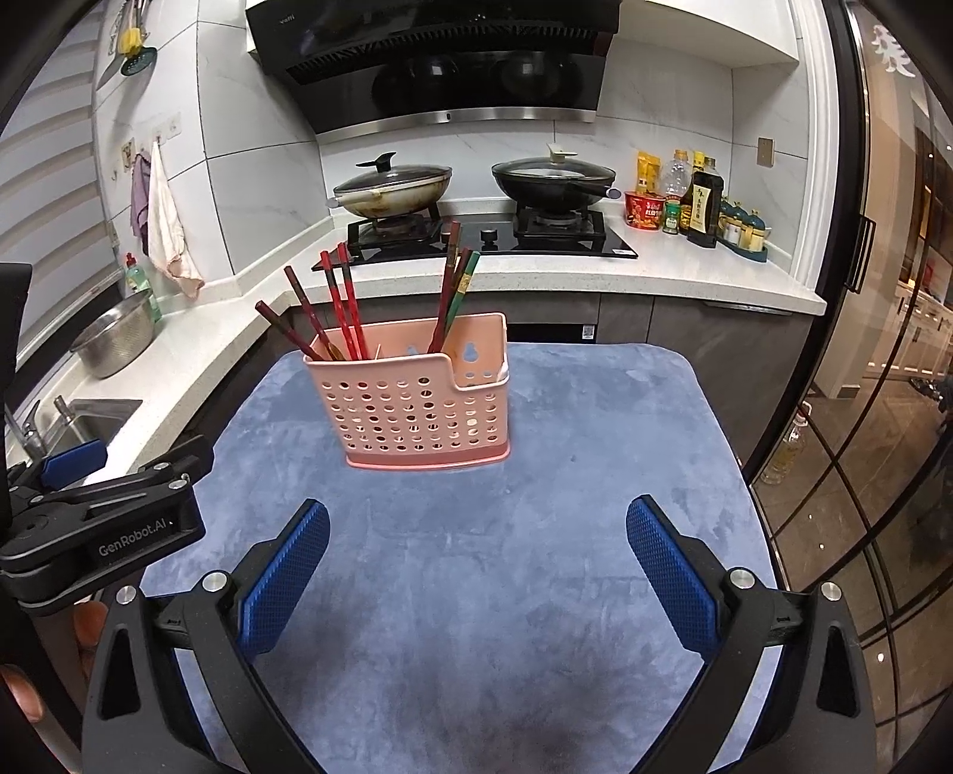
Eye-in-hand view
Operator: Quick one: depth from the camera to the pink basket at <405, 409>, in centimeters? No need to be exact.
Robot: Approx. 34 cm
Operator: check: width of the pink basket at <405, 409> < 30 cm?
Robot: Yes
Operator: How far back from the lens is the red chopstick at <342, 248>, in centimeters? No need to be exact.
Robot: Approx. 31 cm
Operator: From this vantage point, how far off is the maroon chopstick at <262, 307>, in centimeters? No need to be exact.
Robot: Approx. 25 cm
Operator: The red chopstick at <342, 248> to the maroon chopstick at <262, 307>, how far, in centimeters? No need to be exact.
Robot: Approx. 10 cm
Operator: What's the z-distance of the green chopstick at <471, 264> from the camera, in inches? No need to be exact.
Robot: Approx. 12 in
